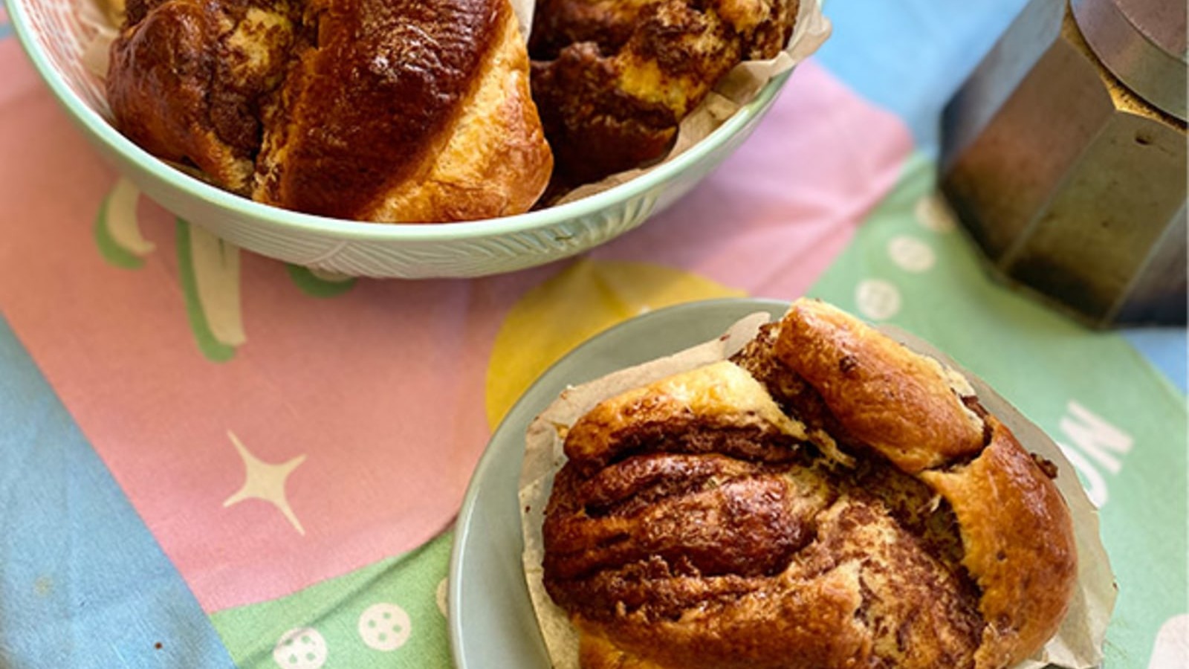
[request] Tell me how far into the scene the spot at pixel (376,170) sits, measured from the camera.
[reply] Around 32.2 centimeters.
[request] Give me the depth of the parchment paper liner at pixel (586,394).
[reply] Around 33.7 centimeters.
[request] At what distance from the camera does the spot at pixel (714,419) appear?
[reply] Around 31.5 centimeters.
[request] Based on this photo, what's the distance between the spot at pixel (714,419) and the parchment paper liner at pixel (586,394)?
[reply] Around 3.4 centimeters.
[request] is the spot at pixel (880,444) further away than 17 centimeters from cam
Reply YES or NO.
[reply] YES.
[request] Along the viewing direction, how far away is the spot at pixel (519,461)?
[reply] Around 33.9 centimeters.
